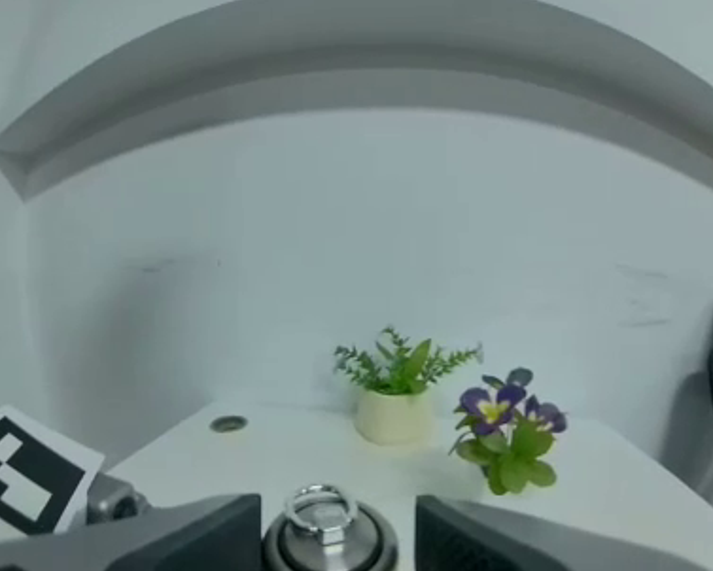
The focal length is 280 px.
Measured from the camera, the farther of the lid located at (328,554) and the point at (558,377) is the point at (558,377).
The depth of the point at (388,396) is 40.0 cm.
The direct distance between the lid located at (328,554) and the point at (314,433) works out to 37.9 cm.
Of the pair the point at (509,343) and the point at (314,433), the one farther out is the point at (509,343).
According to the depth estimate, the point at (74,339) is 55.2 cm from the camera.
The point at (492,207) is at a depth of 51.2 cm.
